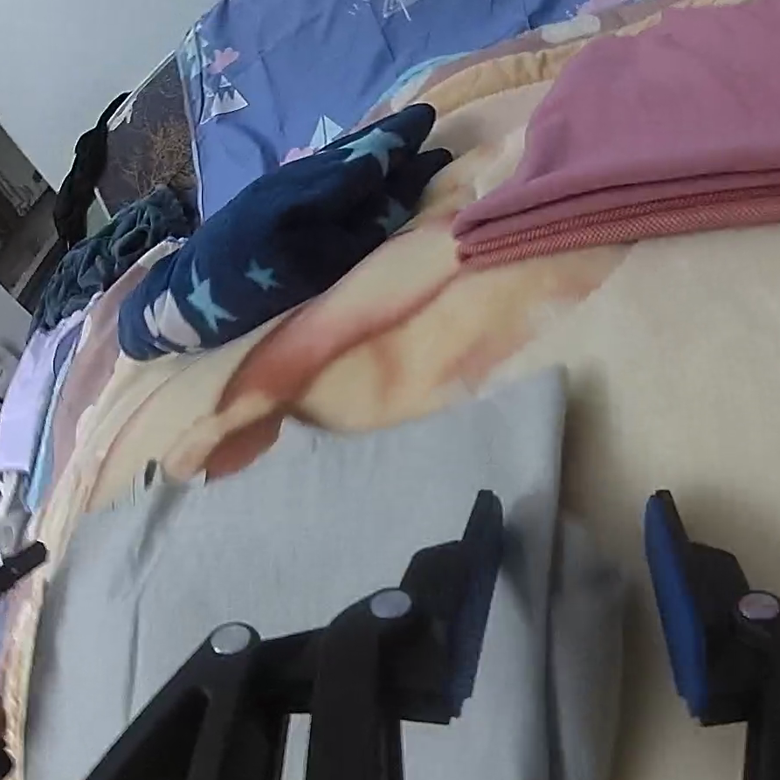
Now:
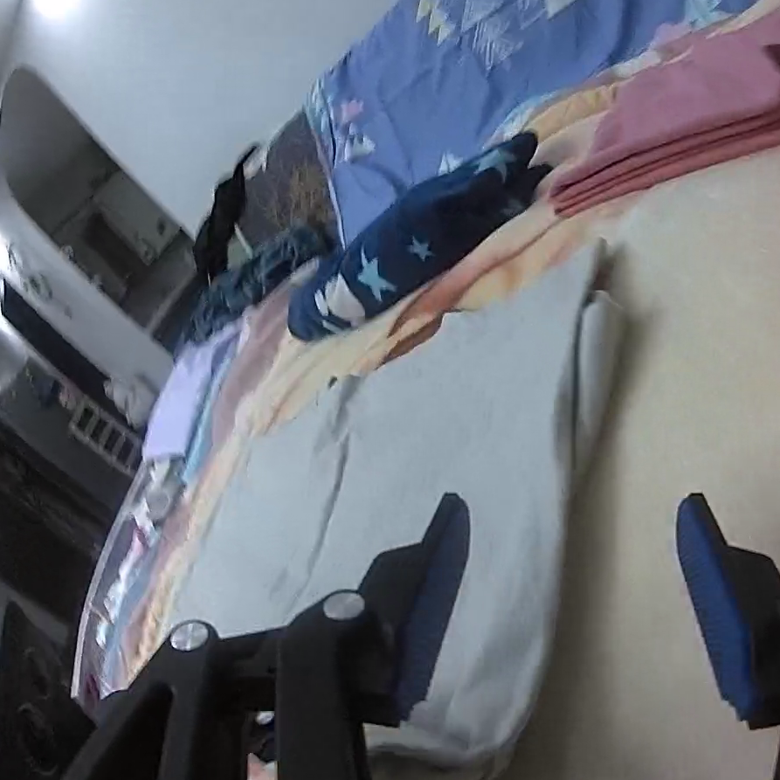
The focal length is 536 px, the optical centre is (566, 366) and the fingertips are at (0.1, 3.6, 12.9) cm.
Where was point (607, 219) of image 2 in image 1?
[560, 301]
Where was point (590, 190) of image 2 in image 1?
[528, 232]
